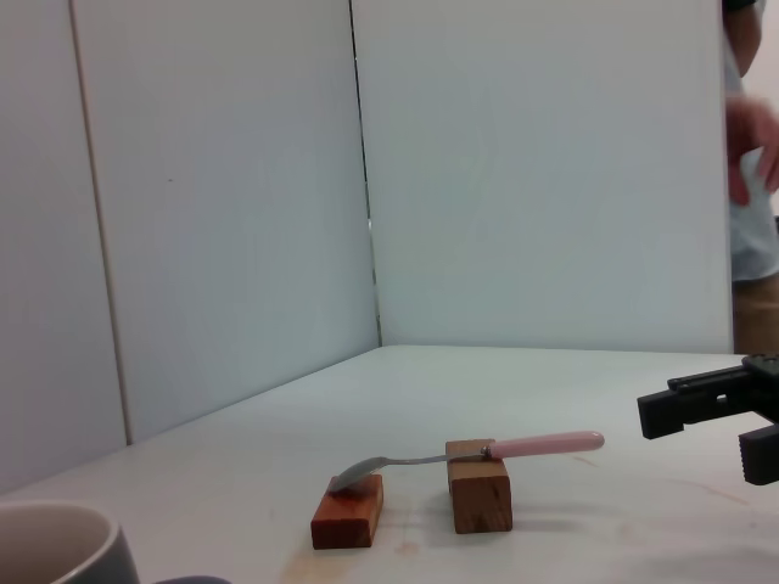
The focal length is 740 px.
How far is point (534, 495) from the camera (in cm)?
42.3
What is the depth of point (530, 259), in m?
0.804
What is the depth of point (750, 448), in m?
0.287
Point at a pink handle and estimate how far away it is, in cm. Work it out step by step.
Pixel: (575, 441)
Opposite edges: (489, 450), (603, 439)
Size in pixels = sqrt((603 - 489)^2 + (450 - 439)^2) = 115 px
Actual size ≈ 5.8 cm
Distance = focal length * actual size / size in pixels = 740 * 5.8 / 115 = 37.3 cm
